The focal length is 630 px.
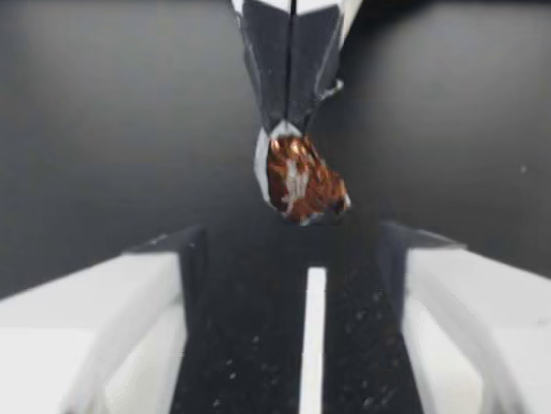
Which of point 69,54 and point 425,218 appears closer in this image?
point 425,218

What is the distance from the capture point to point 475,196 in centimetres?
38.9

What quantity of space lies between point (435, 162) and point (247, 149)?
0.124 metres

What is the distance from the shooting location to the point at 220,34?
0.529m

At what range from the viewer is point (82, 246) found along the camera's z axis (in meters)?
0.371

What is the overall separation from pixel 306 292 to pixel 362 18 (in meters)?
0.292

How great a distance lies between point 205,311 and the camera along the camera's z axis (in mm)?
335

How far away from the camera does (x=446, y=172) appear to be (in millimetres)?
404

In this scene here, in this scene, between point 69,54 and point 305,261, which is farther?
point 69,54

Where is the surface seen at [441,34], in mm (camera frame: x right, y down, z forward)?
(137, -143, 518)

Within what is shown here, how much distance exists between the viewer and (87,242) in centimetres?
37.3

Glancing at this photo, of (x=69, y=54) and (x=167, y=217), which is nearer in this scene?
(x=167, y=217)

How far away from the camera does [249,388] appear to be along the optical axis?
30.3cm

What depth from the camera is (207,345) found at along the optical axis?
32.0 cm

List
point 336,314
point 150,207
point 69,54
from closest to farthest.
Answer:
point 336,314 → point 150,207 → point 69,54

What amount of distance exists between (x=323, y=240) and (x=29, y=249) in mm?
169

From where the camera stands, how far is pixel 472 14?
539 mm

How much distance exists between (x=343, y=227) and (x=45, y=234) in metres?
0.175

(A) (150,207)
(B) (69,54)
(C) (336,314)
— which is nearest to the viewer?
(C) (336,314)

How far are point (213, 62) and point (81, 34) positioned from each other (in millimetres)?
122

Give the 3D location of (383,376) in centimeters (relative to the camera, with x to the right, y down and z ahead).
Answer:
(5.2, 8.2, 30.5)

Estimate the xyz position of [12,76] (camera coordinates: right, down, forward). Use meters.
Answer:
(-0.202, -0.100, 0.495)

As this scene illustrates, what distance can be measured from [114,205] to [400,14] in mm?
304
